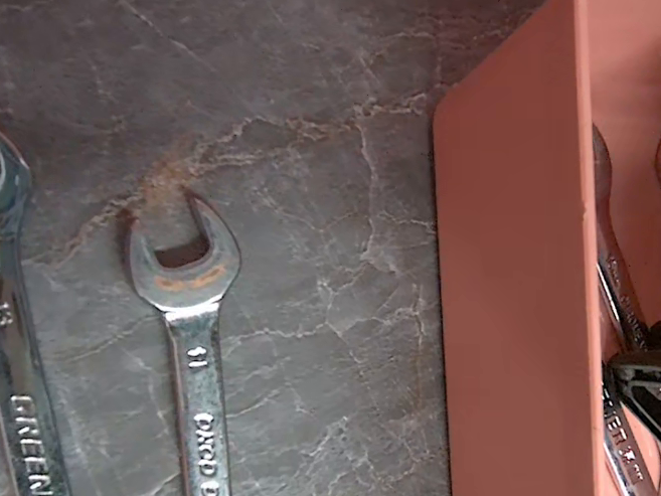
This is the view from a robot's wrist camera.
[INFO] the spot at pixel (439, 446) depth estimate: 22.6 centimetres
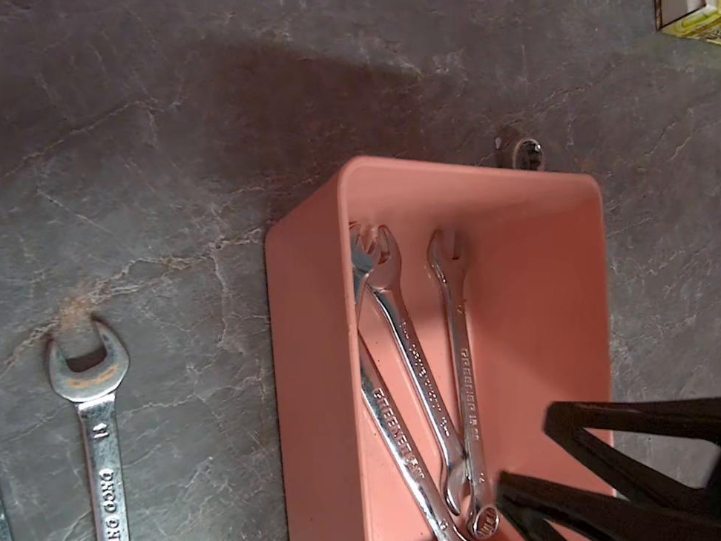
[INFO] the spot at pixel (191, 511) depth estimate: 21.3 centimetres
